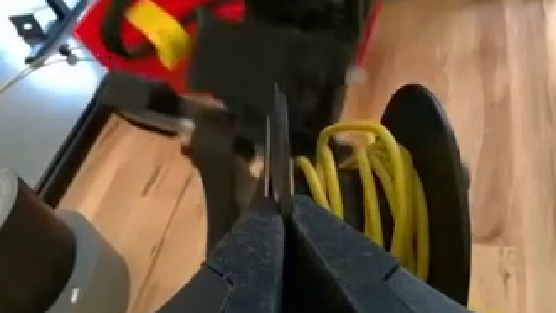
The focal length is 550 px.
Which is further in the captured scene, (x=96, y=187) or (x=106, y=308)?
(x=96, y=187)

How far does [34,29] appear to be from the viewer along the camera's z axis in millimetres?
3018

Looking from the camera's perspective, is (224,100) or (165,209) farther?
(165,209)

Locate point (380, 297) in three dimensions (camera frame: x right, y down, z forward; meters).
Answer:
(0.012, 0.017, 0.067)

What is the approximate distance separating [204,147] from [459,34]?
343mm

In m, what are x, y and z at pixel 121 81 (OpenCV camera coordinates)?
(-0.083, -0.040, 0.280)

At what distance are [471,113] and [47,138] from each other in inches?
81.42

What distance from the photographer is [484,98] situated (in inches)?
17.79

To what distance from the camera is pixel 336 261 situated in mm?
76

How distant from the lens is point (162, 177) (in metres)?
0.515

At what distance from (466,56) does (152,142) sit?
312 mm

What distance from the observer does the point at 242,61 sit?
210 mm

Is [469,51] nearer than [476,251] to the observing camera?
No

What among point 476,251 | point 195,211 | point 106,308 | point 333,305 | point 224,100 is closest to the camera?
point 333,305

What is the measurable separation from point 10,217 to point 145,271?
0.128 metres

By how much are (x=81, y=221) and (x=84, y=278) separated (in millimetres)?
56

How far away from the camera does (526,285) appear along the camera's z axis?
34.1cm

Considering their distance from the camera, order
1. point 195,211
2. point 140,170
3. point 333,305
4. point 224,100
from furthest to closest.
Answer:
1. point 140,170
2. point 195,211
3. point 224,100
4. point 333,305

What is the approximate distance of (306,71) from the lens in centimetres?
20.8

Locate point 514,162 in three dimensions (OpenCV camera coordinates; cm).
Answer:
(16.5, 0.4, 40.1)

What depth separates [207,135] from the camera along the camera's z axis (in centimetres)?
26.3

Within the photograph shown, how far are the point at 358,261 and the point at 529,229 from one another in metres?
0.325

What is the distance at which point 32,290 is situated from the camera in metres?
0.364
